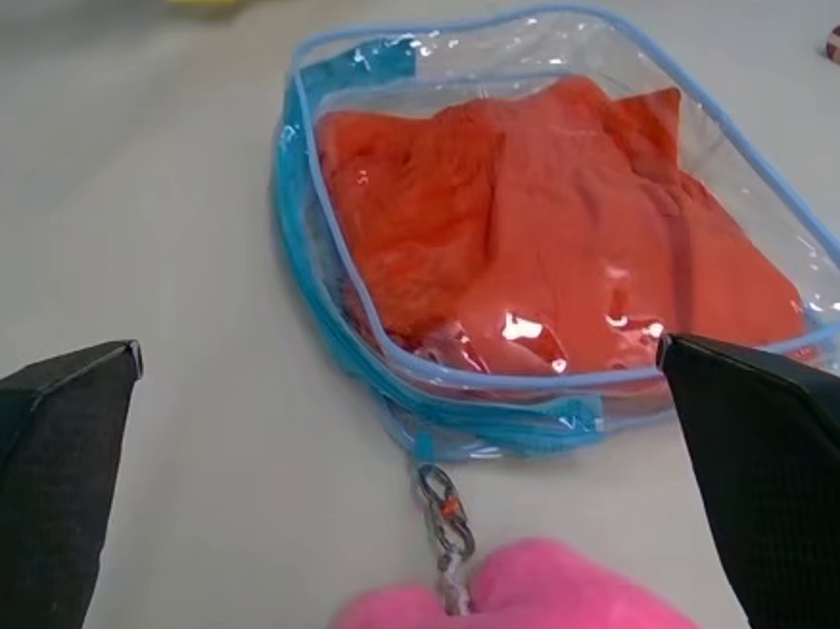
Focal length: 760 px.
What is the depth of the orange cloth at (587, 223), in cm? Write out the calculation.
Real span ≈ 15.1 cm
Endpoints: (353, 259), (717, 204)
Span in pixels = √((717 - 353)² + (259 - 204)²) = 368 px
Distance from the camera = focal length × real span / span in pixels = 760 × 15.1 / 368 = 31.2 cm
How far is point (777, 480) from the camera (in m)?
0.07
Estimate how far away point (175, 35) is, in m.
0.48
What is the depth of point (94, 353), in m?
0.09
